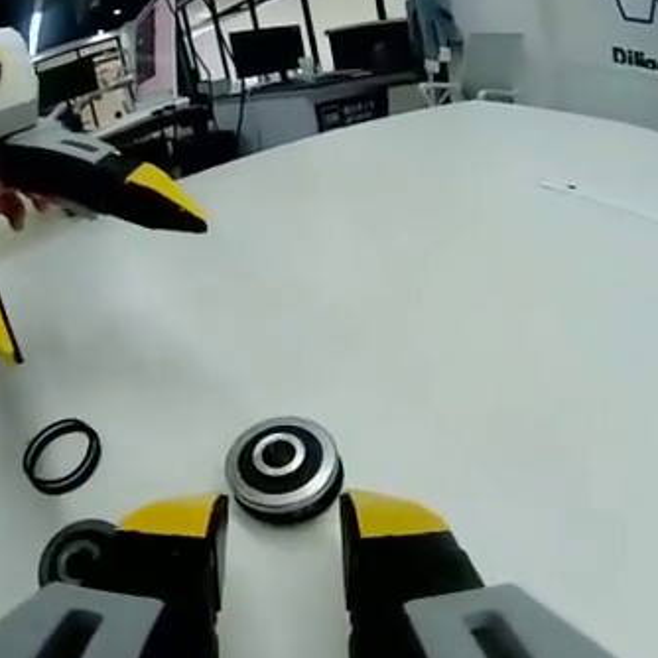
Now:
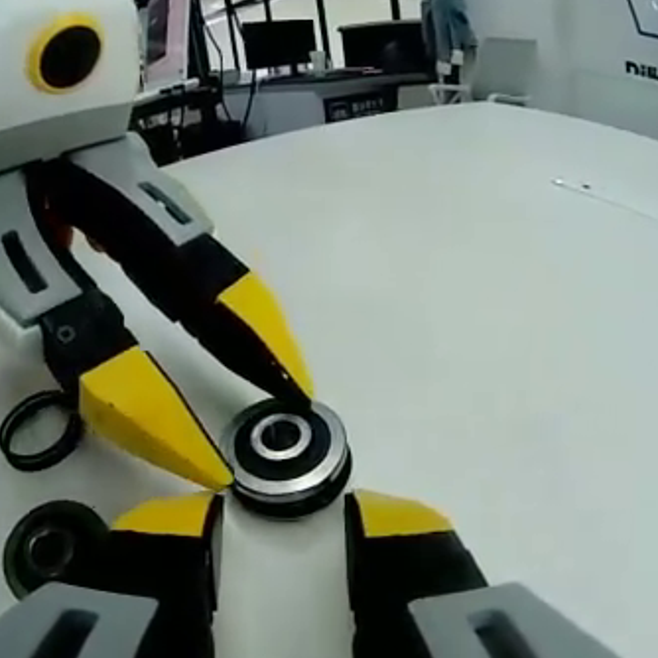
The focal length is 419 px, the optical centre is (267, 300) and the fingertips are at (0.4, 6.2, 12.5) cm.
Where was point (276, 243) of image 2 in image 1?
[271, 261]
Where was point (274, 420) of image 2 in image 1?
[273, 439]
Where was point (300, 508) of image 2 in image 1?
[298, 516]
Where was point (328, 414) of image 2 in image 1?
[320, 433]
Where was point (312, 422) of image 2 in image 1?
[306, 440]
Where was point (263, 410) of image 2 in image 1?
[262, 430]
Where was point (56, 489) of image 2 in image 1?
[82, 509]
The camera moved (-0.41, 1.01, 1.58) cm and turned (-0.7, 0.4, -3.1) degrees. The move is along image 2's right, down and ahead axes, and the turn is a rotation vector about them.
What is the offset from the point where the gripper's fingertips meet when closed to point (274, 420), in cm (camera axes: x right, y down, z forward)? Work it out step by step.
Match in image 1: (273, 439)
Lens distortion: too large to triangulate
Depth by eye ≈ 13.5 cm
Right of the camera = (x - centre x) · depth / focal length = (274 - 267) · 13.5 / 419 = 0.2 cm
Down from the camera = (y - centre y) · depth / focal length = (420 - 300) · 13.5 / 419 = 3.9 cm
Offset = (right, down, depth) - fingertips = (0.2, 3.9, 13.5) - (0.4, 6.2, 12.5) = (-0.2, -2.3, 1.0) cm
If I closed now, would that point be between the fingertips? no
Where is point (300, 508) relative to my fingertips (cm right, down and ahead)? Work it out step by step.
Match in image 1: (298, 516)
Lens distortion: noticeable, but triangulation still works here
Without the rotation = (298, 516) rotated by (0.7, -0.4, 3.1) degrees = (283, 511)
Disparity in x = 283 - 300 = -17 px
Pixels from centre = 283 - 267 = 16 px
Depth = (focal length · move right - pixels from centre · move ahead) / disparity = (419 · (-0.41) - 16 · 1.58) / (-17) = (-171.79 - 25.28) / (-17) = -197.07 / (-17) = 11.6 cm
Right of the camera ≈ 1.0 cm
Down from the camera ≈ 6.3 cm
Offset = (right, down, depth) - fingertips = (1.0, 6.3, 11.6) - (0.4, 6.2, 12.5) = (0.6, 0.1, -0.9) cm
If I closed now, would that point be between the fingertips? yes
